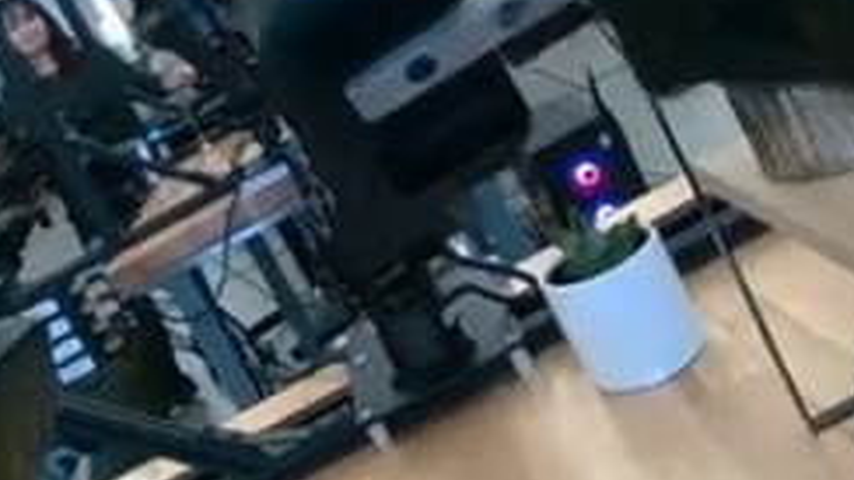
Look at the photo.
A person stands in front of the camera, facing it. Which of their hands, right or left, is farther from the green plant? right
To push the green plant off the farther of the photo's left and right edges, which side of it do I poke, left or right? right
